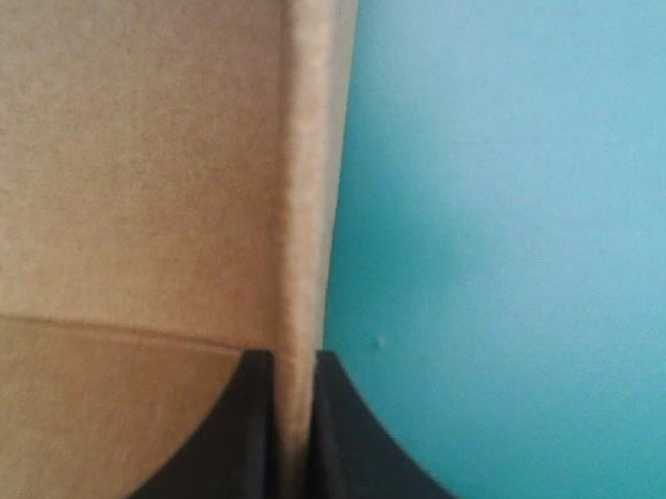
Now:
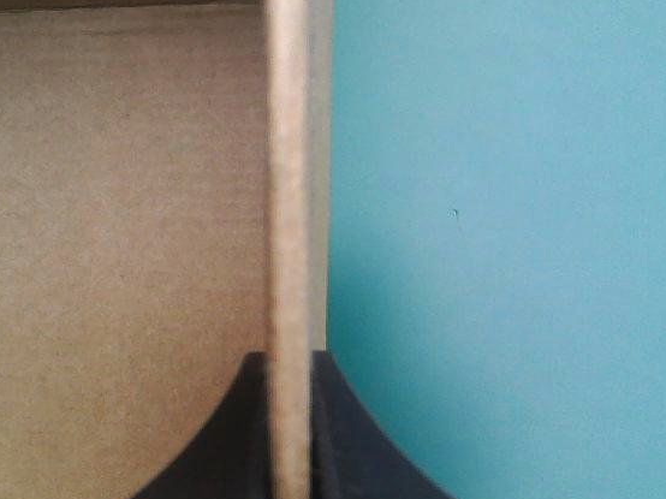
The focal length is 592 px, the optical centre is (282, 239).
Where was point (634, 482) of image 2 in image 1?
[645, 214]
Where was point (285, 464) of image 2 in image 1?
moved
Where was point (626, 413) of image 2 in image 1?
[648, 115]
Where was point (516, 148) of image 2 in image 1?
out of view
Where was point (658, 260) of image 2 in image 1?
out of view
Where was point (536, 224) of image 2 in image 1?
out of view
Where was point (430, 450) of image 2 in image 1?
[357, 199]
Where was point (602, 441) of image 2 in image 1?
[607, 161]
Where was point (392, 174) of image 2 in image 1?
out of view
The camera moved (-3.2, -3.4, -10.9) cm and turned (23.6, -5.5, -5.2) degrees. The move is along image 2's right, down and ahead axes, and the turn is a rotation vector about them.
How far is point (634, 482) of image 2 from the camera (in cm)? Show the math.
In image 1: (645, 214)
Lens distortion: small
Corrected for the turn = (645, 214) rotated by (-23.6, 5.5, 5.2) degrees = (755, 519)
Disparity in x = 755 − 634 = 121 px
Pixels from centre = 755 − 282 = 473 px
Depth = (focal length × move right − pixels from centre × move ahead) / disparity = (592 × (-3.2) − 473 × (-10.9)) / 121 = (-1894.4 − (-5155.7)) / 121 = 3261.3 / 121 = 27.0 cm
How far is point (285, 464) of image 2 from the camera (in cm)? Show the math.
In image 1: it moved, so can't triangulate
Depth by eye ≈ 8.5 cm
